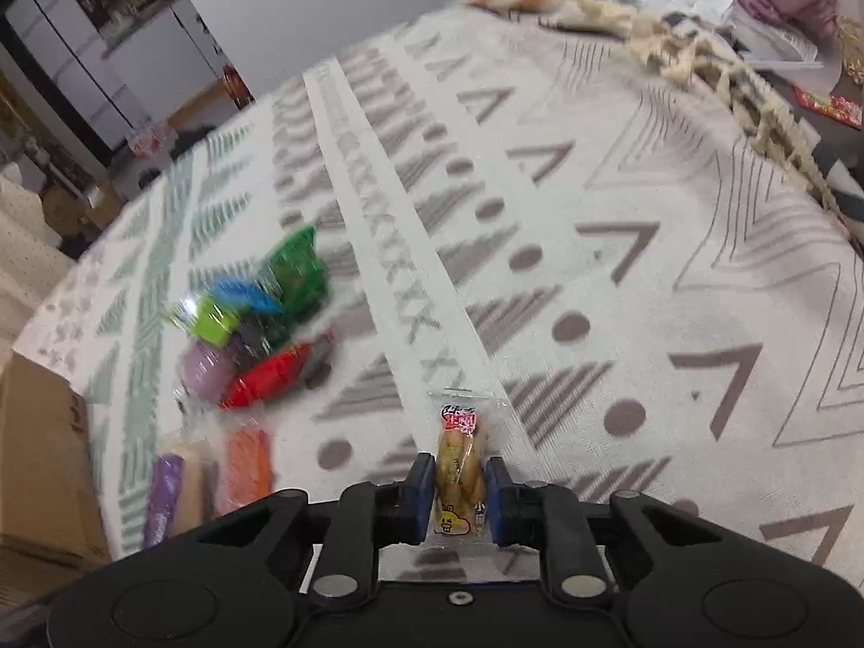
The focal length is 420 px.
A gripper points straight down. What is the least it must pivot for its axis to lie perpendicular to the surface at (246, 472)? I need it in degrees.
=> 35 deg.
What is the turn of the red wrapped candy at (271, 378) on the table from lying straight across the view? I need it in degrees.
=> 37 deg.
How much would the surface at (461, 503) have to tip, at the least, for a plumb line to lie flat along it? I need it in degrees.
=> 66 deg.
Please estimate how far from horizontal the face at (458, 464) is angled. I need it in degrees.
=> 10 deg.
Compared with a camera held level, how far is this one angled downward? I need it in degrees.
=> 54 deg.
